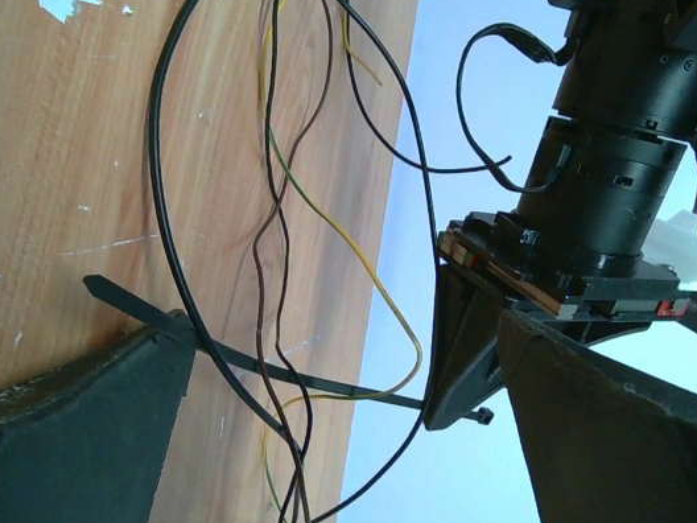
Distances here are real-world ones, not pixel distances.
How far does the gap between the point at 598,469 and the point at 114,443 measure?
91mm

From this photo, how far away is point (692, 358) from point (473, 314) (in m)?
0.41

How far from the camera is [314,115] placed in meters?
0.27

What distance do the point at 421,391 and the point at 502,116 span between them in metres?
0.33

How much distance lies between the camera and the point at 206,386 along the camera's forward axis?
0.621ft

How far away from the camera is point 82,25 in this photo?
0.11m

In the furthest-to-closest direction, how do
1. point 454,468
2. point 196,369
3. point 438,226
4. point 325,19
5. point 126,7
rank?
point 438,226, point 454,468, point 325,19, point 196,369, point 126,7

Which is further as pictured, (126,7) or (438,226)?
(438,226)

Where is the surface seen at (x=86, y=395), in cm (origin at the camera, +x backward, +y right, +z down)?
(-9.0, -4.6, 2.3)

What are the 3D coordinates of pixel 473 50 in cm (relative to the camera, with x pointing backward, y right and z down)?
(-61.6, 15.1, -25.5)

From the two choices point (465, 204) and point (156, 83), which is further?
point (465, 204)

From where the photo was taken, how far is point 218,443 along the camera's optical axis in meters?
0.21

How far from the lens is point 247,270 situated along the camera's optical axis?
0.21 meters

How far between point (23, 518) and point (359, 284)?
40.2 cm

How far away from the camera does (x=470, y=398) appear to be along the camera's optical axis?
0.825 feet

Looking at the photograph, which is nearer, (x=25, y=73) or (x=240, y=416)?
(x=25, y=73)

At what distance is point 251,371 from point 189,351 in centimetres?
8.7

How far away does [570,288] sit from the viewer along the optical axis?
0.656 feet

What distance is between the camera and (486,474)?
20.81 inches

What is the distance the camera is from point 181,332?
13.8 cm

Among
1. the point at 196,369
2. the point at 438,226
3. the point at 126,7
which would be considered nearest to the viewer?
the point at 126,7

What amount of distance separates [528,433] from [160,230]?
0.356ft

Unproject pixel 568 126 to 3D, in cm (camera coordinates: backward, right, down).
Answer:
(-21.2, 9.2, -5.6)
